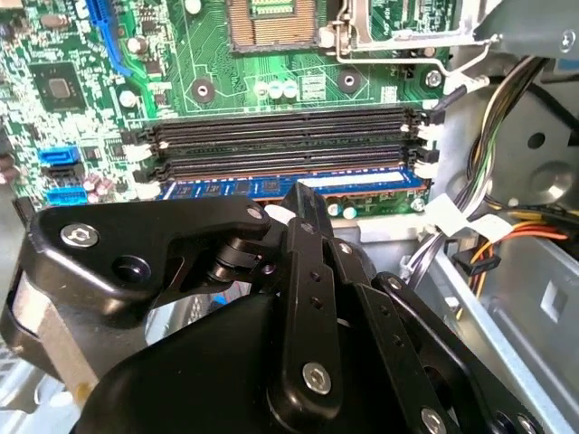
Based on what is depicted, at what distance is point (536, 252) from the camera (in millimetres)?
191

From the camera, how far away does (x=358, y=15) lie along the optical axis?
16.1 cm

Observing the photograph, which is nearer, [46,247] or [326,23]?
[46,247]

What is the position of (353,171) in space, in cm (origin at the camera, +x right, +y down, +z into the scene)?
(3.5, -2.4, 19.2)

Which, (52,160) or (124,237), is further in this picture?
(52,160)

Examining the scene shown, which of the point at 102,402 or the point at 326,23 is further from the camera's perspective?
the point at 326,23

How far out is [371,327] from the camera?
85 millimetres

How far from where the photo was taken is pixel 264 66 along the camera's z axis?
0.582ft

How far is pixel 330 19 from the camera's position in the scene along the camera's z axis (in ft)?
0.55

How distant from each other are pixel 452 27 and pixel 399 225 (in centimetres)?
11.4

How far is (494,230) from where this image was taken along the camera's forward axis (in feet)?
0.63

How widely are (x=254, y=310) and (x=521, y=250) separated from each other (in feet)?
0.61

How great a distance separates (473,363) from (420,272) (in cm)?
10.3

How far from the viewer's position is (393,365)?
75 mm

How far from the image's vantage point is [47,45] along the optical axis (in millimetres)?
170

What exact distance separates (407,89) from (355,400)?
16.1cm

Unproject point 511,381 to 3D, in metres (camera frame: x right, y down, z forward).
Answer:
(0.087, 0.065, 0.139)
